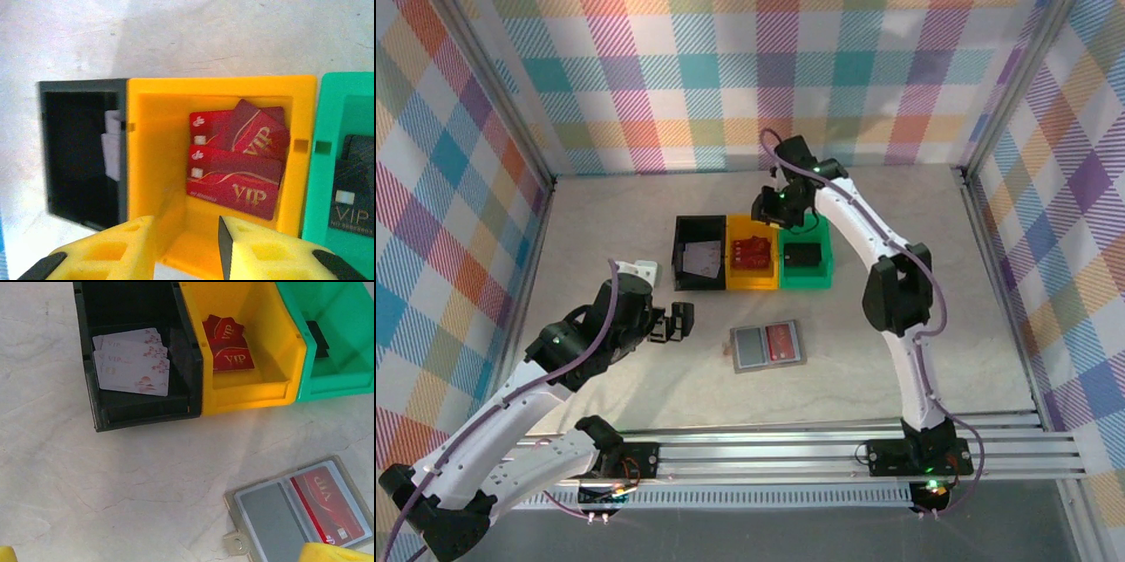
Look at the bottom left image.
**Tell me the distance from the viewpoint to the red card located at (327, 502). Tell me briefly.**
Estimated at 31.8 cm.

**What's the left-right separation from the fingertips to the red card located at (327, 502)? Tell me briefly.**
Roughly 19.7 cm right for the red card located at (327, 502).

